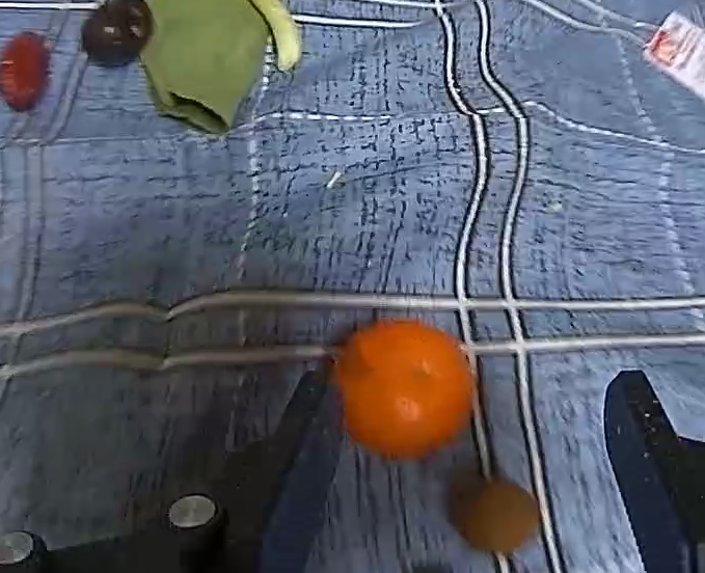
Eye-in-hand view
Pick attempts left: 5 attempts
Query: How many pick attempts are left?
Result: There are 5 attempts left.
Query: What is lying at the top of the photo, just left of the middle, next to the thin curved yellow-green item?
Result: A green cloth
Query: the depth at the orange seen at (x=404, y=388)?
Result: 15.0 cm
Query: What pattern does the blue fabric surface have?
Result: It has pale lines crossing in a plaid-like grid, with small dark streaks between them.
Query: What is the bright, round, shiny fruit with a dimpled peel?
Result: It is an orange or a similar citrus fruit.
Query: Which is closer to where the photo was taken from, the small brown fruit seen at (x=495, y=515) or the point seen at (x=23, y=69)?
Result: the small brown fruit
